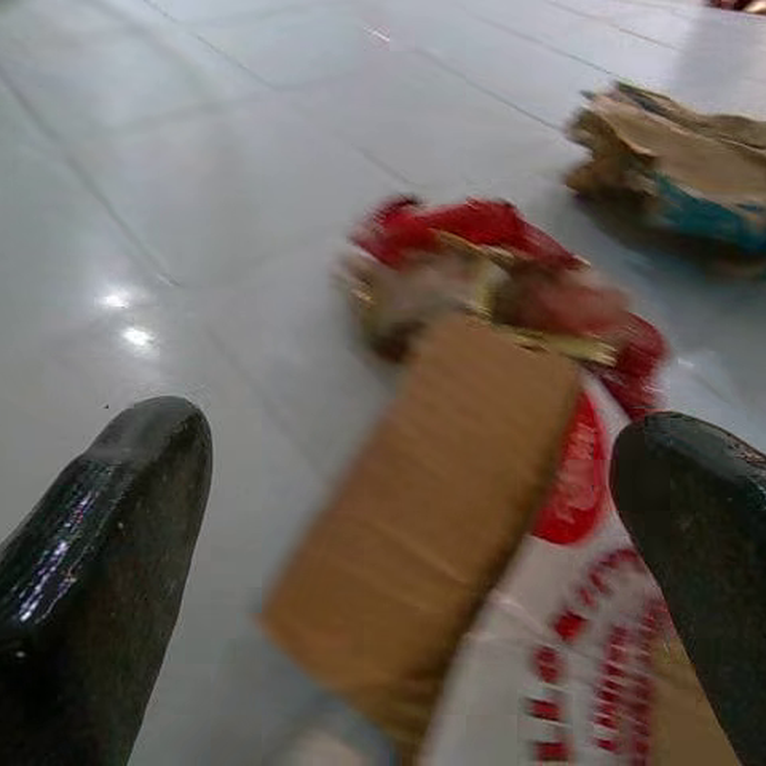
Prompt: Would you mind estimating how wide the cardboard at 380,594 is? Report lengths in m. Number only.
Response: 0.034

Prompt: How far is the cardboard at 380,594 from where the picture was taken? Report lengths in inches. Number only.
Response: 4.5

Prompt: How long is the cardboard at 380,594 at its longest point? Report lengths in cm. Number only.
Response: 7.6

